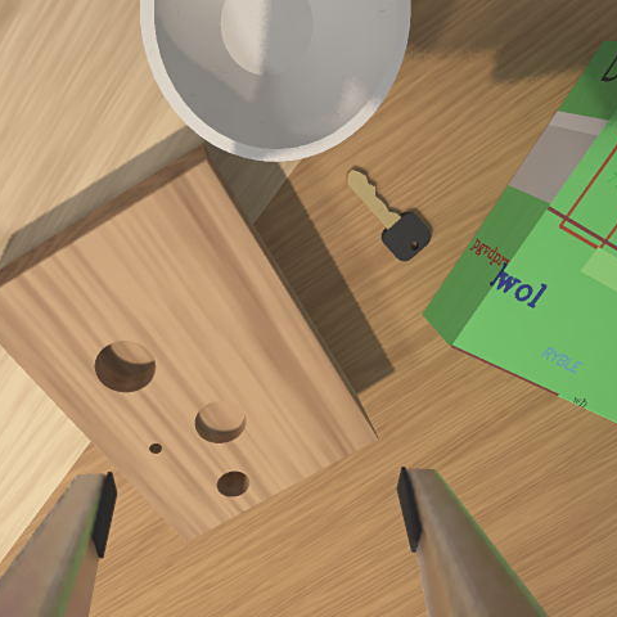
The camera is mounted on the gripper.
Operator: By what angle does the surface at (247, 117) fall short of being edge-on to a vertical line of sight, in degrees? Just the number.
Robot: 39
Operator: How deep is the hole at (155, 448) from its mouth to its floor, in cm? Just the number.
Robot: 0.6
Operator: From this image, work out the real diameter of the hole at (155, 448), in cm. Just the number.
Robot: 0.6
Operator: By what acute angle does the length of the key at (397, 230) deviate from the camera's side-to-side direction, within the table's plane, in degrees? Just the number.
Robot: 49
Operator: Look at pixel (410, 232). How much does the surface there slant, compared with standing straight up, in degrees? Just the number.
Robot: 90
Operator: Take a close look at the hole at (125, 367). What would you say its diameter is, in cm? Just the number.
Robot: 2.4
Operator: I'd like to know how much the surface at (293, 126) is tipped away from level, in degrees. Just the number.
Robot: 54
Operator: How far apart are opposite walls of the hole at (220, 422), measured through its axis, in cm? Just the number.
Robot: 2.2
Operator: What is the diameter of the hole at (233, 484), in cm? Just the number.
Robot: 1.5
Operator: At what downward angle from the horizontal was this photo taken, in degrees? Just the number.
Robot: 63
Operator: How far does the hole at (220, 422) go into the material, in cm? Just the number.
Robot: 0.6
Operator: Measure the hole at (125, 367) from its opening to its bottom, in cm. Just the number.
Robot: 1.4
